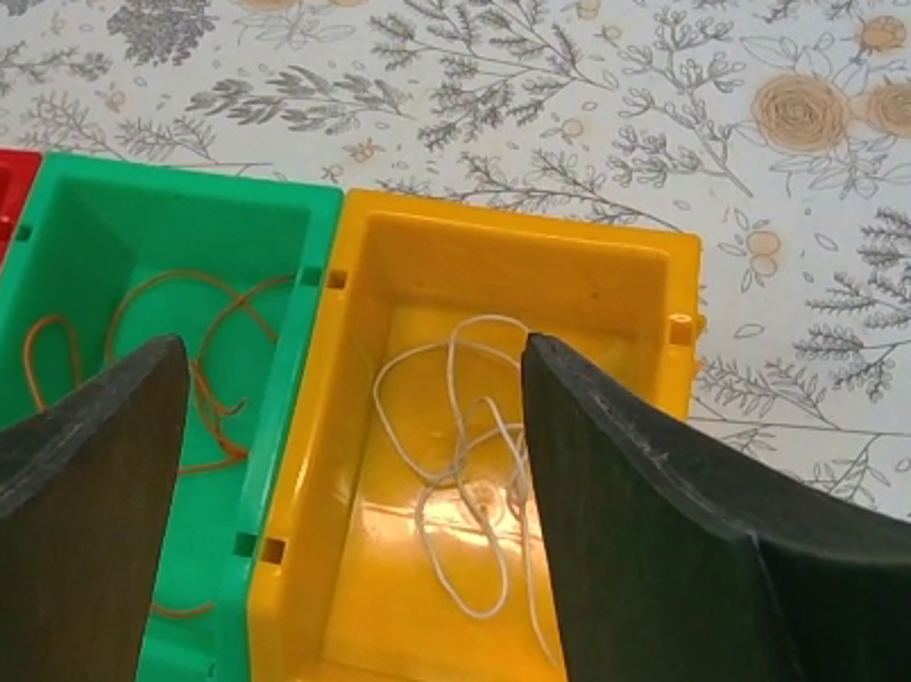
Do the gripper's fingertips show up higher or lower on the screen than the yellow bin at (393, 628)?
higher
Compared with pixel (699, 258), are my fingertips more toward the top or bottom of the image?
bottom
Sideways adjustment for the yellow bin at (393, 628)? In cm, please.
right: 1.3 centimeters
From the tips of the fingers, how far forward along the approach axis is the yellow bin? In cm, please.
1.9 centimeters
